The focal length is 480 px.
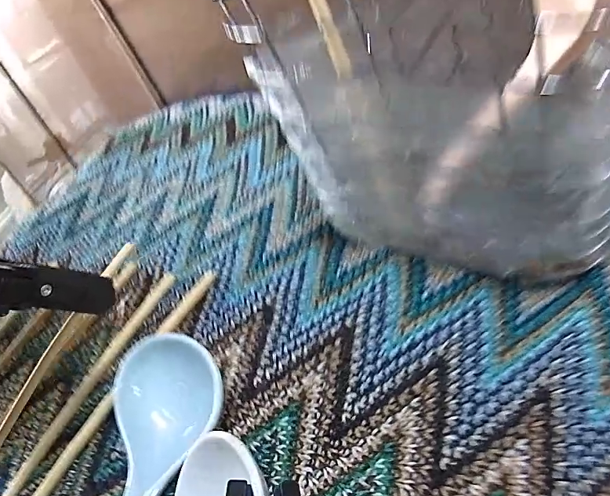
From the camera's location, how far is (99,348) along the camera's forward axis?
232mm

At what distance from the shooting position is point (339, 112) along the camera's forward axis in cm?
16.9

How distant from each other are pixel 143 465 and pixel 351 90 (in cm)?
16.0

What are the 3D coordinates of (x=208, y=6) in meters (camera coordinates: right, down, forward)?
(-0.068, -0.193, 0.340)

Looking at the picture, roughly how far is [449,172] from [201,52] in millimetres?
294

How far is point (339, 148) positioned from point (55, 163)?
2.087ft

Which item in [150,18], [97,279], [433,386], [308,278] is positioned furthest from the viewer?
[150,18]

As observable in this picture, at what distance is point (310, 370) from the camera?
18.4cm

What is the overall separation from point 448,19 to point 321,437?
0.144m

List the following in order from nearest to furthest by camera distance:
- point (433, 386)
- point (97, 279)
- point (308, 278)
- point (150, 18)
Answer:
point (433, 386), point (97, 279), point (308, 278), point (150, 18)

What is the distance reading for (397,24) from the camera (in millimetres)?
136

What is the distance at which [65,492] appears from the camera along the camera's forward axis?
0.574 ft

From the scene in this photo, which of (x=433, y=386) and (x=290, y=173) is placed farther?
(x=290, y=173)

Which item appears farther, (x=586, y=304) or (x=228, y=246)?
(x=228, y=246)

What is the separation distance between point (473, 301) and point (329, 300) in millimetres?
61

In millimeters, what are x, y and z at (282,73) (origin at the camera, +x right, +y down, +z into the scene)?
(-7, -65, 171)

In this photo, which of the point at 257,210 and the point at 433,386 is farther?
the point at 257,210

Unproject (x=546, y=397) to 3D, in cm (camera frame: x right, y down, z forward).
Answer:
(8.4, 4.6, 14.6)

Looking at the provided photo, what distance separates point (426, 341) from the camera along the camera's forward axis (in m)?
0.178

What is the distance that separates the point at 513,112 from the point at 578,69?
0.087ft

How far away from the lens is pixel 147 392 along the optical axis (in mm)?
181

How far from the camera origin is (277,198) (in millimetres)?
270

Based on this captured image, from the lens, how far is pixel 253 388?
186 mm
